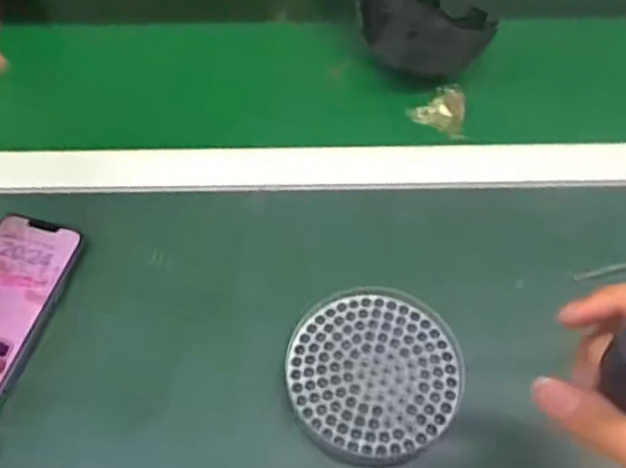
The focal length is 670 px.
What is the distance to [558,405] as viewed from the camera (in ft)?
0.950

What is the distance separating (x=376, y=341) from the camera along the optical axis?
0.457 meters

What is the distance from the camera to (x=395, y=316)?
0.467m

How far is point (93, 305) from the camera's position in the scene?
0.485m

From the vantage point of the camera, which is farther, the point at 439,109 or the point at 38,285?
the point at 439,109

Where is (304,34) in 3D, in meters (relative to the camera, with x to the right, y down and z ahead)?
(-0.008, -0.192, 0.639)

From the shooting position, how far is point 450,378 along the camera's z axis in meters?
0.442

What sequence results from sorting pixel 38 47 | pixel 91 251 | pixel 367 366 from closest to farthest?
pixel 367 366, pixel 91 251, pixel 38 47

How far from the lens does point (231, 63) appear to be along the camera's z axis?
2.106 feet

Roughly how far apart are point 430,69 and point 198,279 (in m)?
0.285

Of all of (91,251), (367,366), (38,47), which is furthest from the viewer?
(38,47)

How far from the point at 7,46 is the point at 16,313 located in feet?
0.822

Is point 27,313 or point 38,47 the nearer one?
point 27,313

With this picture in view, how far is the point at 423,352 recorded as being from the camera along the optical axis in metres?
0.453

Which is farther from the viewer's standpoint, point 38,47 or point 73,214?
point 38,47

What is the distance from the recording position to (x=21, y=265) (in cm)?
48.4

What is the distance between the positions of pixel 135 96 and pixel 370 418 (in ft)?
1.251

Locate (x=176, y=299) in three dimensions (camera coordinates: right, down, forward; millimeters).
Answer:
(-103, 50, 506)

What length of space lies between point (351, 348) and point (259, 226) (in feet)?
0.402

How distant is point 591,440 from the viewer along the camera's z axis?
0.286 m

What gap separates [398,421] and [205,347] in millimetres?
161

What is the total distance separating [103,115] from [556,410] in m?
0.491

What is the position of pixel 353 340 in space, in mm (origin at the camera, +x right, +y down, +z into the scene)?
(27, 72, 457)
